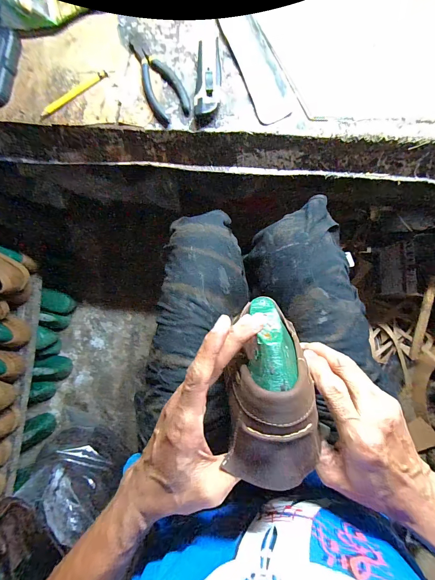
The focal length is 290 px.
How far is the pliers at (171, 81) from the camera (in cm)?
41.8
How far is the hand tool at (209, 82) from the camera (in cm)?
41.2
